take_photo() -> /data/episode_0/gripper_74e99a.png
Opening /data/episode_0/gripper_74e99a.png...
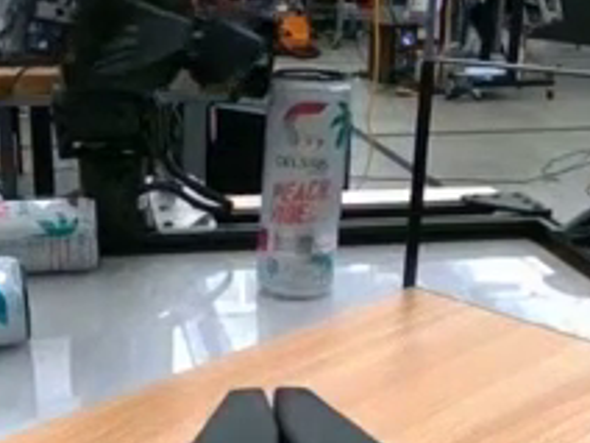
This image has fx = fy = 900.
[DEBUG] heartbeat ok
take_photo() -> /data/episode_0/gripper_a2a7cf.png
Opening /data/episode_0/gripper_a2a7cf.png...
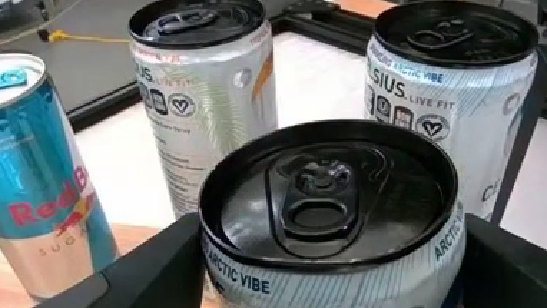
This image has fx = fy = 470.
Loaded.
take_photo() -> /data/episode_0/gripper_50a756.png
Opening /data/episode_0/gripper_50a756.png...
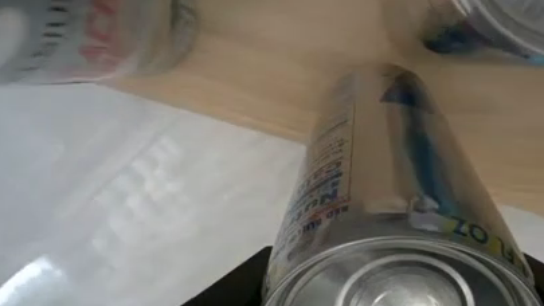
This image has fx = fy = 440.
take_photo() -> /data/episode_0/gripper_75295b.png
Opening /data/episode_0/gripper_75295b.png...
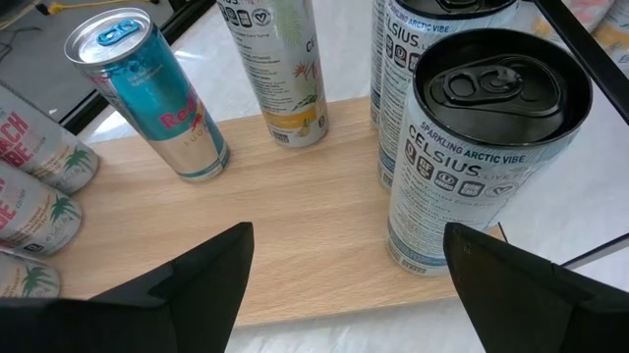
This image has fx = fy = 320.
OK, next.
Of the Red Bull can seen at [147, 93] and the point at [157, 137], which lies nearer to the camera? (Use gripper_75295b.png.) It's the Red Bull can seen at [147, 93].
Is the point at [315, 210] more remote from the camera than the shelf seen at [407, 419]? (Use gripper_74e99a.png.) yes
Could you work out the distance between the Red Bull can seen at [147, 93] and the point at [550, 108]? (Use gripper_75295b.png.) ~0.207 m
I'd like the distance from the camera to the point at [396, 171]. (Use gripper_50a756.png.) 0.084 m, roughly.
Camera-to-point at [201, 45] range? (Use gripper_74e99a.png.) 0.609 m from the camera.
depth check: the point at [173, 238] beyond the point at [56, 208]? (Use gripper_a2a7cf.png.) no
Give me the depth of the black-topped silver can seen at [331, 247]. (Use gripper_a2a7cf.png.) Looks like 0.081 m.
